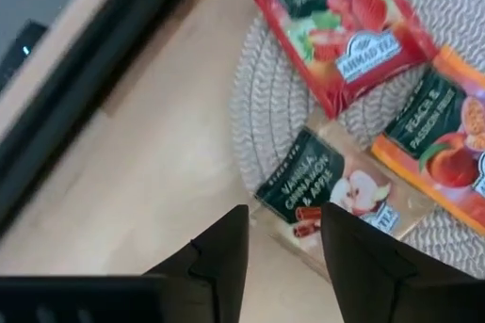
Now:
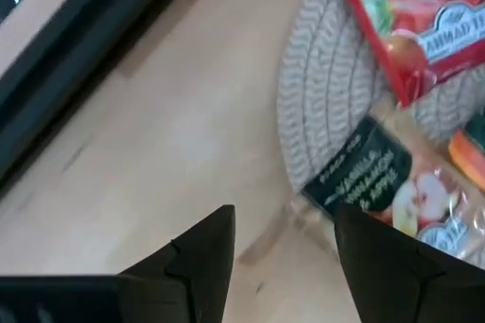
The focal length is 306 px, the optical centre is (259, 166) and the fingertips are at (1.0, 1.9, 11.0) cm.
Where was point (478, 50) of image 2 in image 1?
[386, 68]
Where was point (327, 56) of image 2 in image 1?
[266, 84]
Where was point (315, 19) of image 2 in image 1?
[253, 55]
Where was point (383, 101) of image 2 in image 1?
[316, 115]
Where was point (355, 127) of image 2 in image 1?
[295, 138]
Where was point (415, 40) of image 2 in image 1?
[334, 64]
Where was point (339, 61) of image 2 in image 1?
[277, 86]
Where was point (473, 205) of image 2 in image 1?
[402, 195]
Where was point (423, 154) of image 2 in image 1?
[353, 155]
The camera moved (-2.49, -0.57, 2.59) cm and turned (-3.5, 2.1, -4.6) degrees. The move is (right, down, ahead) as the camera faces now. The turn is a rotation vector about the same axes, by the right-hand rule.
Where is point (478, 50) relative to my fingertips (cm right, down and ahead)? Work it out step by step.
Same point in image 1: (386, 68)
Lens distortion: small
Corrected for the turn = (386, 68) rotated by (3.5, -2.1, 4.6) degrees = (384, 59)
Parallax in x = 384 − 478 = -94 px
Pixels from centre = 384 − 259 = 125 px
Depth = (focal length × move right − pixels from centre × move ahead) ÷ parallax = (306 × (-2.49) − 125 × 2.59) ÷ (-94) = (-761.94 − 323.75) ÷ (-94) = -1085.69 ÷ (-94) = 11.5 cm
Right of the camera ≈ 8.4 cm
Down from the camera ≈ -4.5 cm
Offset = (right, down, depth) − fingertips = (8.4, -4.5, 11.5) − (1.0, 1.9, 11.0) = (7.4, -6.4, 0.5) cm
Is that point where the fingertips would close? no
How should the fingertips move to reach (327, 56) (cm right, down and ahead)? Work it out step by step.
Same point in image 1: (266, 84)
Lens distortion: small
Corrected for the turn = (266, 84) rotated by (3.5, -2.1, 4.6) degrees = (262, 64)
Parallax in x = 262 − 327 = -65 px
Pixels from centre = 262 − 259 = 3 px
Depth = (focal length × move right − pixels from centre × move ahead) ÷ parallax = (306 × (-2.49) − 3 × 2.59) ÷ (-65) = (-761.94 − 7.77) ÷ (-65) = -769.71 ÷ (-65) = 11.8 cm
Right of the camera = (x − centre x) × depth ÷ focal length = (327 − 259) × 11.8 ÷ 306 = 2.6 cm
Down from the camera = (y − centre y) × depth ÷ focal length = (56 − 166) × 11.8 ÷ 306 = -4.2 cm
Offset = (right, down, depth) − fingertips = (2.6, -4.2, 11.8) − (1.0, 1.9, 11.0) = (1.6, -6.1, 0.8) cm
Is that point where the fingertips would close? no
